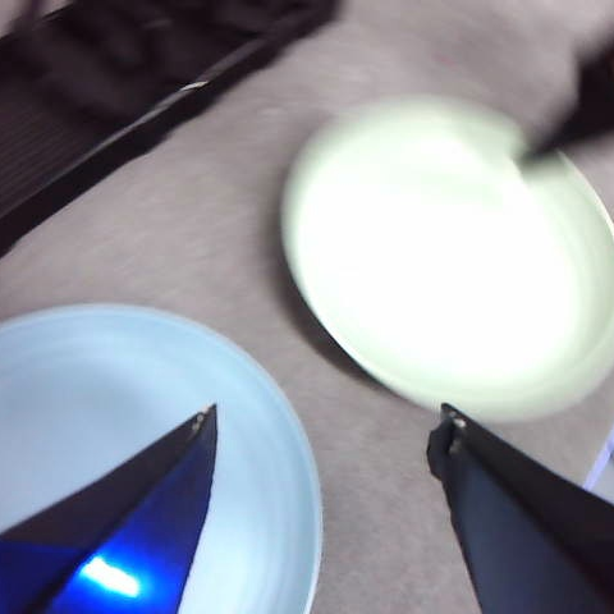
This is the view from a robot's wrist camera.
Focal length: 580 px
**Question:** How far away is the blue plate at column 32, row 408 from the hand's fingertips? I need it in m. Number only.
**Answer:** 0.209

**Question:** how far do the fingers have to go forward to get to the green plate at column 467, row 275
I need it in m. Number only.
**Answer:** 0.231

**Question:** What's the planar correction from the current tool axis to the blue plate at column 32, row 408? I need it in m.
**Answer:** left: 0.143 and down: 0.073

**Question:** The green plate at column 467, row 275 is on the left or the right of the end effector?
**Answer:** right

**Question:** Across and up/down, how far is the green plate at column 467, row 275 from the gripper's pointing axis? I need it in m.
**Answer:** right: 0.087 and down: 0.036

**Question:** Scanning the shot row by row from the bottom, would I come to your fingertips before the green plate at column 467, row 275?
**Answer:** yes

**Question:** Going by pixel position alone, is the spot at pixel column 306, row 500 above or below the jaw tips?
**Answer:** below

